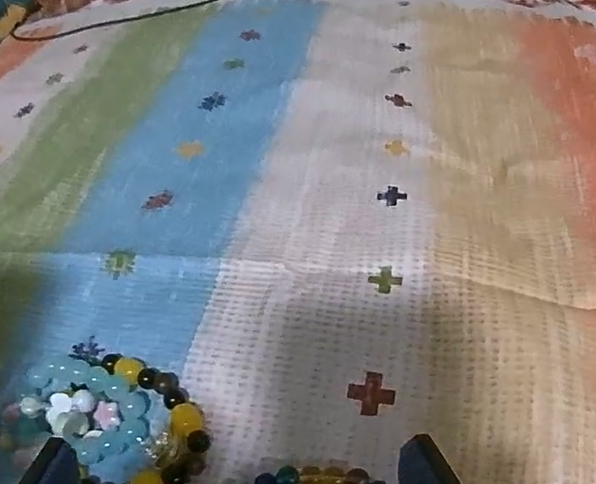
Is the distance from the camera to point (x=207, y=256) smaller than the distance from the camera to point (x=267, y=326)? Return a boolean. false
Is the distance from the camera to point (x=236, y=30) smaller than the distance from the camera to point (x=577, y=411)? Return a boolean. false
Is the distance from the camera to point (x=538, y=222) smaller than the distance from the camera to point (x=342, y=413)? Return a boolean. false
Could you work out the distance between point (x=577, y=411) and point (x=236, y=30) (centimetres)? 44.9 cm
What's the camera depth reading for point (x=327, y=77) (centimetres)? 40.7 cm
